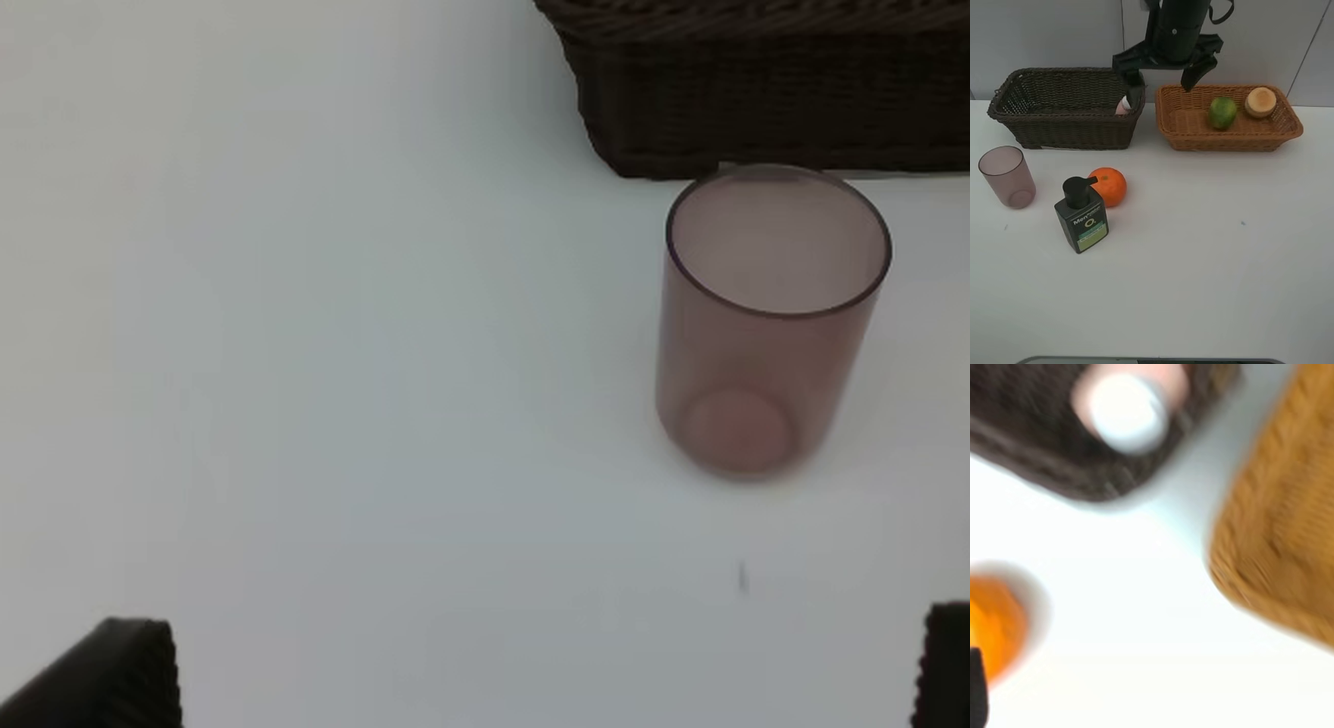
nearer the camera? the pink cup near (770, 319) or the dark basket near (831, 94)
pink cup
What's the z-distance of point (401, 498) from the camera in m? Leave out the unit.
0.435
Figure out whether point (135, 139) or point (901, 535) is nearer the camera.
point (901, 535)
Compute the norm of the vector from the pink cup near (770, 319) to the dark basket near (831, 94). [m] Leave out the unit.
0.166
